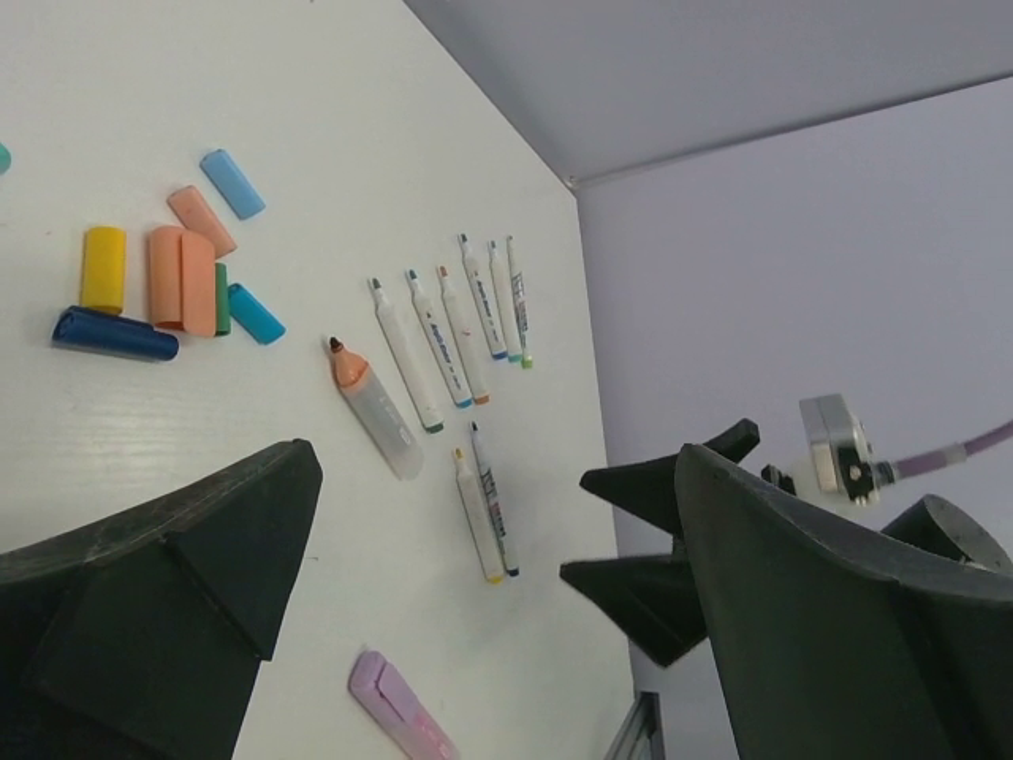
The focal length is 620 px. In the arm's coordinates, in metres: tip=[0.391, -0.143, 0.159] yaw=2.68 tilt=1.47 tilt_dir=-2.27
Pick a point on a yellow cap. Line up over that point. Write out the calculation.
Yellow cap: at (103, 241)
Spot straight below the gripper: (83, 504)
Gap right in the picture: about -0.026 m (measured parallel to the ground, though from here the point appears right of the landing spot)
Gap up in the picture: about 0.088 m
Picture right, in the arm's axes = (cos(yaw), sin(yaw)) = (cos(2.68), sin(2.68)) = (-0.895, 0.445)
Picture up, in the arm's axes = (-sin(yaw), cos(yaw)) = (-0.445, -0.895)
Move = gap right * picture right + gap up * picture up = -0.026 * (-0.895, 0.445) + 0.088 * (-0.445, -0.895) = (-0.016, -0.090) m
Goal = tip + move = (0.391, -0.143) + (-0.016, -0.090) = (0.375, -0.233) m
Distance to move = sqrt((-0.016)^2 + (-0.090)^2) = 0.091 m
Already lined up (within 0.02 m)? 0.091 >= 0.02, so no
